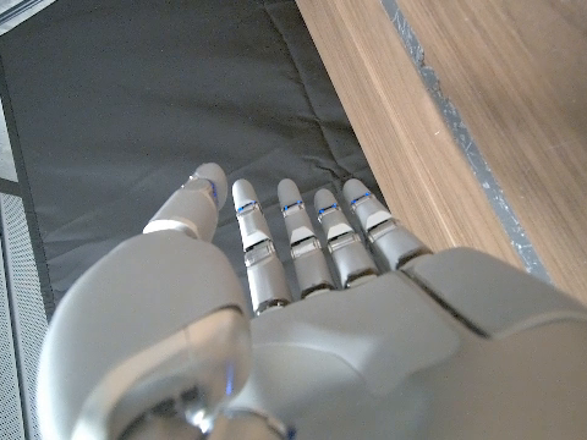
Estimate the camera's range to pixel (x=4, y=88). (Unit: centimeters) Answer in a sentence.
The z-distance from the camera to pixel (x=4, y=88) is 72.6 centimeters.
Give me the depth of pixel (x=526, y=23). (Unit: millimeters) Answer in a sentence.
Along the camera's viewing axis, pixel (x=526, y=23) is 149 millimeters out.
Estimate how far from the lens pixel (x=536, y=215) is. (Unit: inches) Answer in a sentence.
From the lens, pixel (x=536, y=215) is about 7.5 inches away.
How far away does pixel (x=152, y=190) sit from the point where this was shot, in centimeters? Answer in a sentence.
In camera coordinates, pixel (x=152, y=190) has a depth of 60.4 centimeters.
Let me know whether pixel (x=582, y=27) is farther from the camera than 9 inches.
no
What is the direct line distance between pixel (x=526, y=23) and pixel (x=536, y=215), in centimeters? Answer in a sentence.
As the crow flies, pixel (x=526, y=23) to pixel (x=536, y=215) is 10.5 centimeters.
